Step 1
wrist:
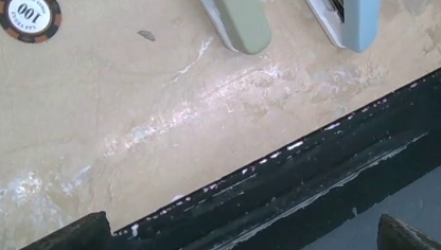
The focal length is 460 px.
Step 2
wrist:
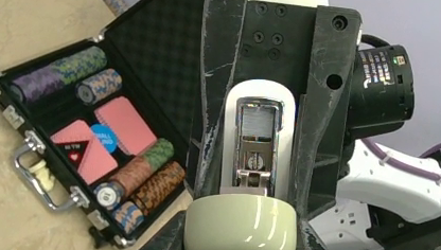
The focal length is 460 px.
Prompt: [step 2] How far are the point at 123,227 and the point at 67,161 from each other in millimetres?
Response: 121

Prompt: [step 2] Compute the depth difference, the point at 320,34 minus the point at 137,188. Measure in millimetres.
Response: -505

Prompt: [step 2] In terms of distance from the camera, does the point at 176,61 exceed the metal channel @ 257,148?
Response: yes

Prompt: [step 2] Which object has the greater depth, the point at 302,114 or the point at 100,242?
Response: point at 100,242

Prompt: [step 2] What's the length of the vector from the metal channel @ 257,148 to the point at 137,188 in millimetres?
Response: 573

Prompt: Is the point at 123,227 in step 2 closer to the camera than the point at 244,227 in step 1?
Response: no

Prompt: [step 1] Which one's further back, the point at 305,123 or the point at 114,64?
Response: point at 305,123

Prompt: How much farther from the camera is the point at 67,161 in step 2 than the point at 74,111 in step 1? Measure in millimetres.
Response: 291

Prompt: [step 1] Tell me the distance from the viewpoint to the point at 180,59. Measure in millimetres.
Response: 382

